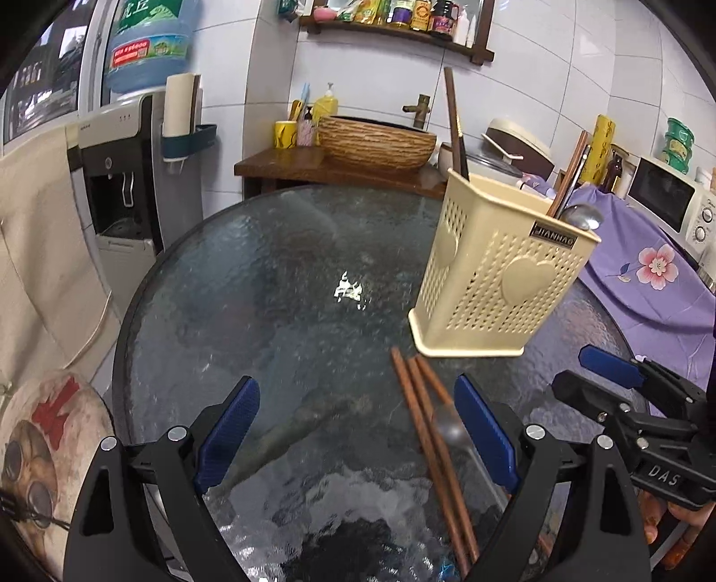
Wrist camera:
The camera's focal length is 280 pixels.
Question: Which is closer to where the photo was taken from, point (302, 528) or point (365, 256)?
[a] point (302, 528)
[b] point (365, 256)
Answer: [a]

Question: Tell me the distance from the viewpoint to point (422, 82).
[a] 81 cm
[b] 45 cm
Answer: [a]

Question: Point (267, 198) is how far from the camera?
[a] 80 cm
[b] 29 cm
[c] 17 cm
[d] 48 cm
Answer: [d]

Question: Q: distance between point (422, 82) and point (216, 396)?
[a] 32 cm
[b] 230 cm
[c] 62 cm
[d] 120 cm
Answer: [d]

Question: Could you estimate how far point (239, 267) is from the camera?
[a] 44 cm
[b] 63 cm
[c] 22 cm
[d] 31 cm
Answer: [d]

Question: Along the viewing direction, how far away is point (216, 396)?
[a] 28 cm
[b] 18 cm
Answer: [b]

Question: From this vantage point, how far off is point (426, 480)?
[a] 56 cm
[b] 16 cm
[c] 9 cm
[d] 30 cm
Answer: [b]

